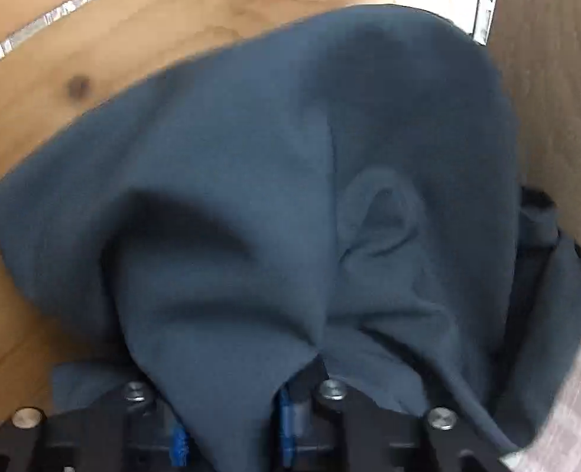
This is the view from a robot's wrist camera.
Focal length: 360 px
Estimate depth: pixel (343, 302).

12.0 centimeters

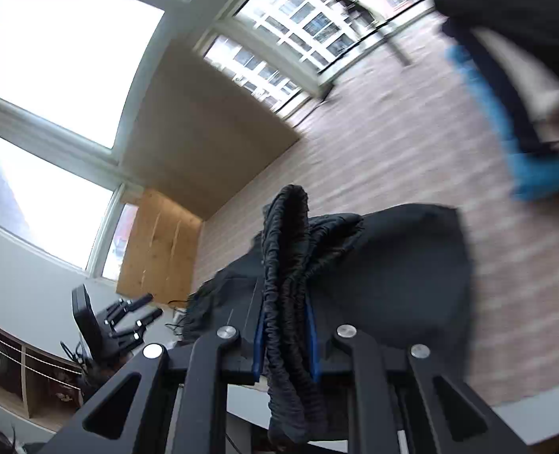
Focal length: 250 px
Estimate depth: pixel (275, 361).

7.8 centimeters

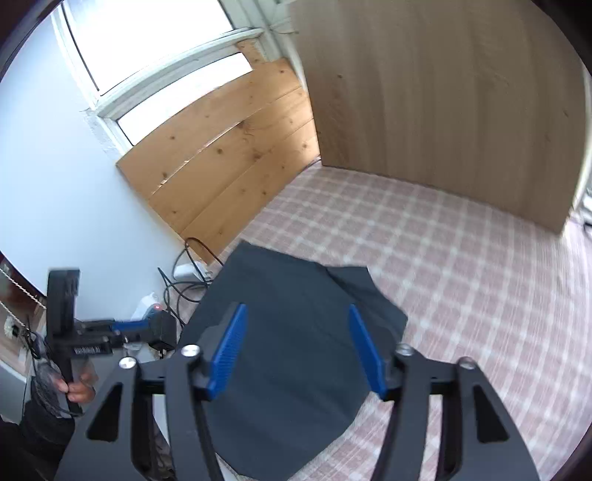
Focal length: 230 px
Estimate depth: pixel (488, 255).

23.3 centimeters

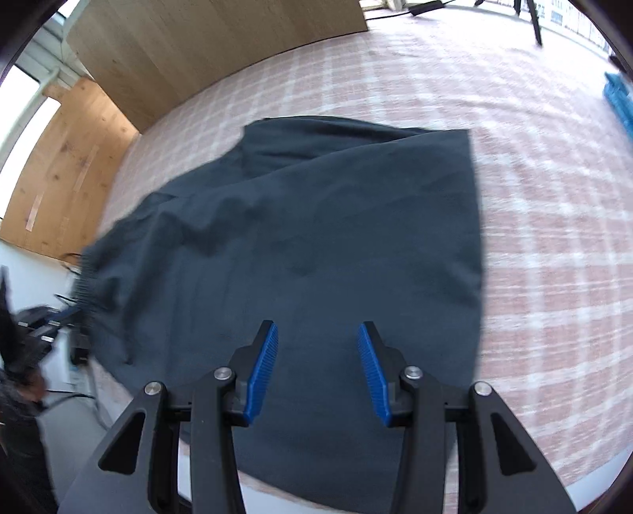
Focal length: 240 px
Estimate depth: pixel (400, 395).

6.7 centimeters

